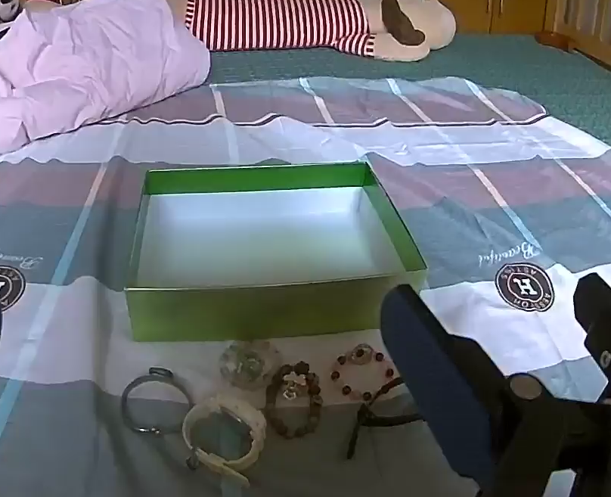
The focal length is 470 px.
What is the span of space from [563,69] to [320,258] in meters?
1.263

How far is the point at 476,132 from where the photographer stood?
84.4 centimetres

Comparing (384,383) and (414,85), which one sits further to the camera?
(414,85)

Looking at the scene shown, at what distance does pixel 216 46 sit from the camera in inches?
44.93

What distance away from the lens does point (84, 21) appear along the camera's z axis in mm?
765

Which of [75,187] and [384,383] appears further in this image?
[75,187]

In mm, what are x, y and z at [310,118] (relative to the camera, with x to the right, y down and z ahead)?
(13, -235, 830)

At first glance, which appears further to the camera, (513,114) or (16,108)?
(513,114)

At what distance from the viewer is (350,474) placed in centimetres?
34.1

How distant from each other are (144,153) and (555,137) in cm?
79.6

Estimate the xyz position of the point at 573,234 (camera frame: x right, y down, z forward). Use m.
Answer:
(0.396, 0.001, 0.600)

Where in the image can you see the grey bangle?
(151, 399)

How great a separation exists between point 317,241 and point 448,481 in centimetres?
32.2

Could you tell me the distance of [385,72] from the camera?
110.0 centimetres

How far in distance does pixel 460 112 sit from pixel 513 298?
534 millimetres

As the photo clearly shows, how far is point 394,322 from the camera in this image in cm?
11.3

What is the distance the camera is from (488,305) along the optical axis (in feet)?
1.624

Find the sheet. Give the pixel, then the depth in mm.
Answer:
(529, 189), 690 mm

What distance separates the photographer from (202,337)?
42.6 centimetres
